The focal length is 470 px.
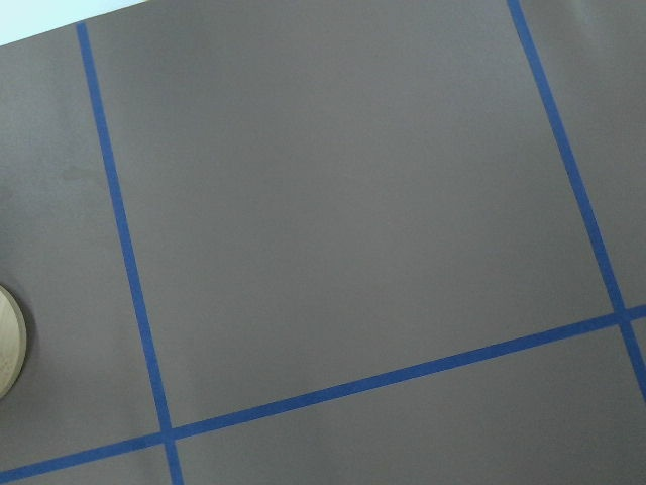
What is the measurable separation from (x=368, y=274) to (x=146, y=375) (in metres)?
0.219

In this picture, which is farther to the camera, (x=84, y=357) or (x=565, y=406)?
(x=84, y=357)

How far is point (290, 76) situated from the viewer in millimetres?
447

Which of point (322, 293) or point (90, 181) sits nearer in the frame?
point (322, 293)

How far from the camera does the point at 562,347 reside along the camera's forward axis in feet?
1.309

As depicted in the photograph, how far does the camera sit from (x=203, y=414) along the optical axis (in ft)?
1.359

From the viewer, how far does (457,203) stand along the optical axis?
1.380 feet

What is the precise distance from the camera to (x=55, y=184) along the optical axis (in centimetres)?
45.2

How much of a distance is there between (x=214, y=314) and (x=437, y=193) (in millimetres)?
229

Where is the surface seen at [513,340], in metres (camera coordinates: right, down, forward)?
(0.163, 0.081, 0.403)

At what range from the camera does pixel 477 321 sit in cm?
40.7

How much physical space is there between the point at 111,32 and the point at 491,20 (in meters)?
0.369

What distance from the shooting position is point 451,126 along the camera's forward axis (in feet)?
1.409

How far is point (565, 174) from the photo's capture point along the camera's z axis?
41.7cm

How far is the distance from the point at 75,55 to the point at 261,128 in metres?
0.207

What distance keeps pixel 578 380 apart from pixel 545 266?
9.9 cm

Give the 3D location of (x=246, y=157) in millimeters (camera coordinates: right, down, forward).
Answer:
(-72, -83, 441)

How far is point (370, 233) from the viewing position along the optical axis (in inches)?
16.66

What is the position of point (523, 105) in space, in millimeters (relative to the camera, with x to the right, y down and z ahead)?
(182, -127, 427)

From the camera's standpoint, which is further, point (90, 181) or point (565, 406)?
point (90, 181)

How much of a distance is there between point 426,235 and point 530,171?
109 mm
